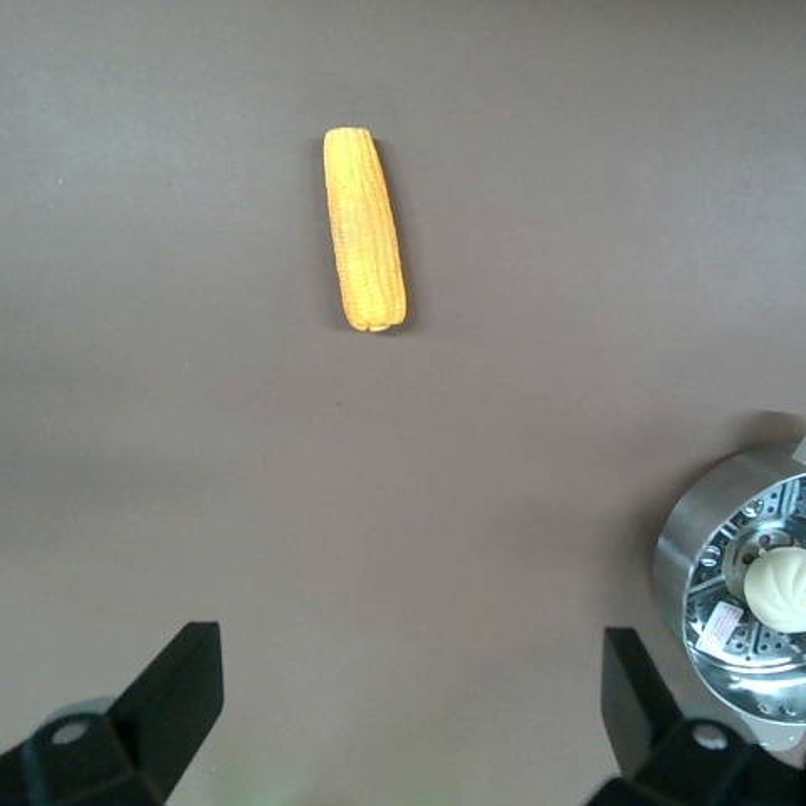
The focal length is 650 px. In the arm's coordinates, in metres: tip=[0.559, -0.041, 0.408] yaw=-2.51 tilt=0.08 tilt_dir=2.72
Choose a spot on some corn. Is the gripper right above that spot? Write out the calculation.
Corn: at (358, 200)
Where the gripper would land: (424, 387)
Gap right in the picture ~ -0.047 m
Gap up in the picture ~ 0.151 m
Picture right, in the arm's axes = (cos(yaw), sin(yaw)) = (cos(-2.51), sin(-2.51)) = (-0.807, -0.590)
Picture up, in the arm's axes = (-sin(yaw), cos(yaw)) = (0.590, -0.807)
Move = gap right * picture right + gap up * picture up = -0.047 * (-0.807, -0.590) + 0.151 * (0.590, -0.807) = (0.127, -0.094) m
Target = tip + move = (0.559, -0.041) + (0.127, -0.094) = (0.686, -0.135) m
Length of the move = sqrt(0.127**2 + (-0.094)**2) = 0.158 m
Lined up (within 0.02 m)? 0.158 >= 0.02, so no
